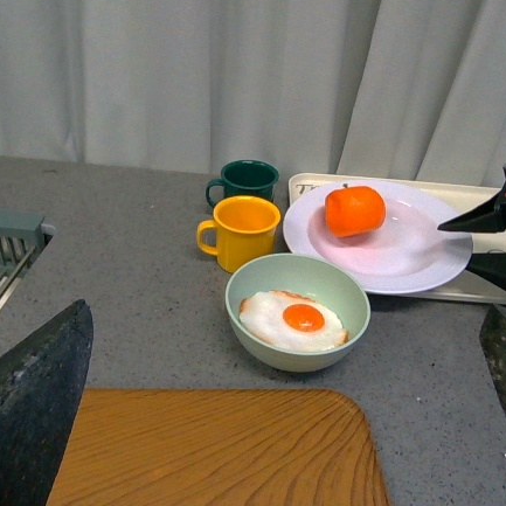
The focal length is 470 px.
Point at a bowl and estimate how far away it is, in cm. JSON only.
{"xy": [312, 277], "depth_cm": 49.1}
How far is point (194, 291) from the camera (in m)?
0.52
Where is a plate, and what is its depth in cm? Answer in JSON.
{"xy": [406, 257], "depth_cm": 59.3}
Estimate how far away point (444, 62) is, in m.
0.64
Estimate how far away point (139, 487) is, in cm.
32.4
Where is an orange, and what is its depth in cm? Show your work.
Position in the image: (355, 208)
Edges: (325, 211), (385, 211)
Size in the image = 385 − 325 = 60 px
Actual size ≈ 7.2 cm
Distance = focal length × actual size / size in the image = 470 × 7.2 / 60 = 56.4 cm
